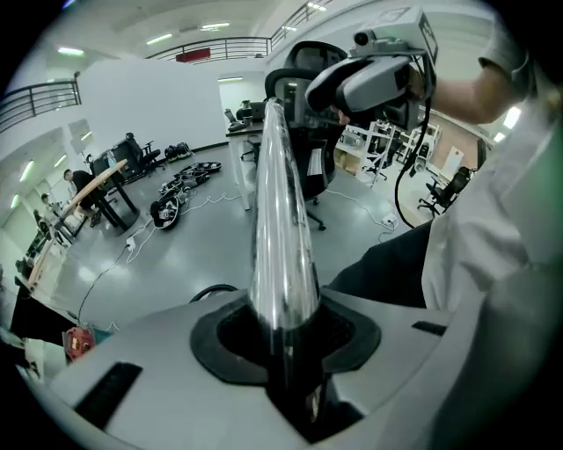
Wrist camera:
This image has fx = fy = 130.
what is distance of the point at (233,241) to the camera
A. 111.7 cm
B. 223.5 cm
A.
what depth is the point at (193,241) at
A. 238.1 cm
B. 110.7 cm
B.
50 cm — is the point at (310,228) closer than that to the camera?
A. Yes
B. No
B.
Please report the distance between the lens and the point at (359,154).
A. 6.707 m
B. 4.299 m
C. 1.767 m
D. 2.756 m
C.
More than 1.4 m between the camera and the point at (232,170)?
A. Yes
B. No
A.
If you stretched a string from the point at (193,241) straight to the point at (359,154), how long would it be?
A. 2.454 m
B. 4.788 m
A.
